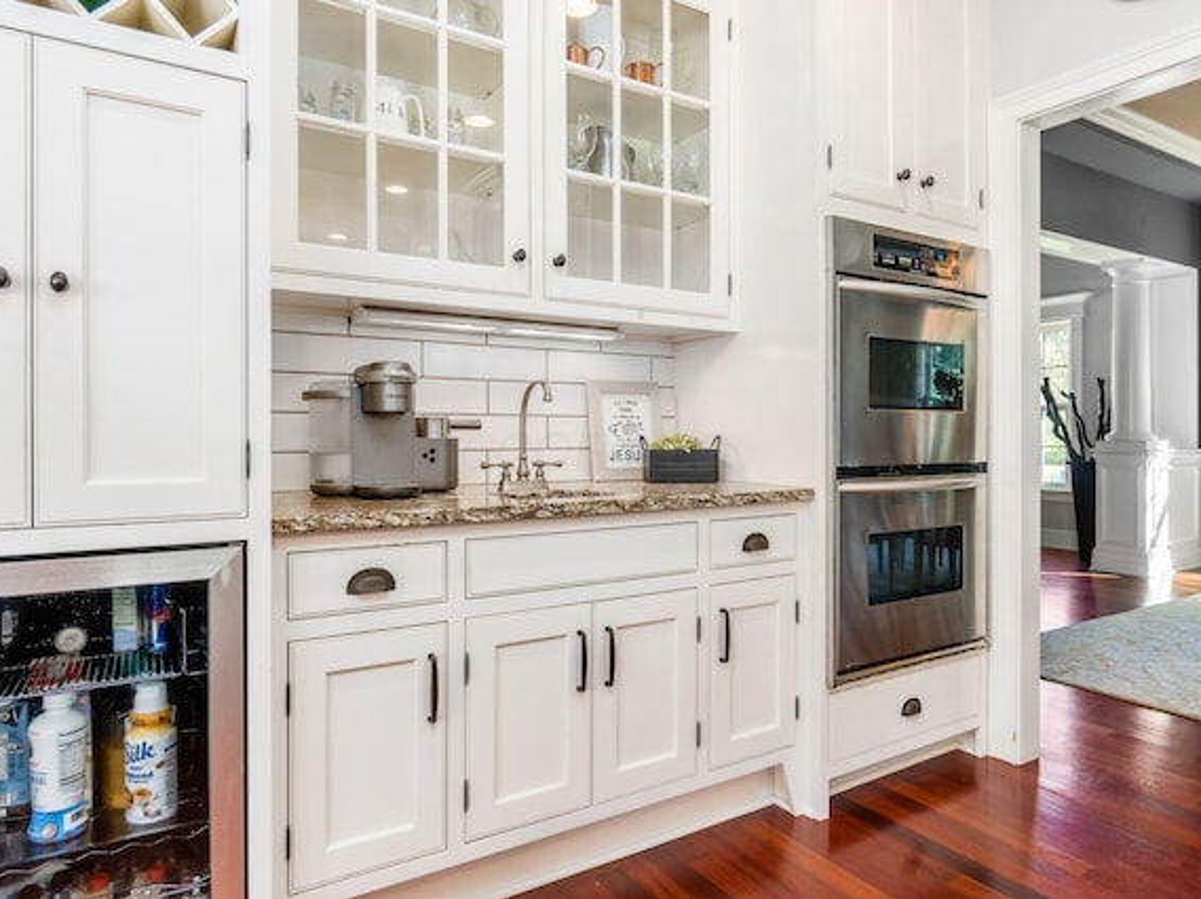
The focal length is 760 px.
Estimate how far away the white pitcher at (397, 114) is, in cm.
195.5
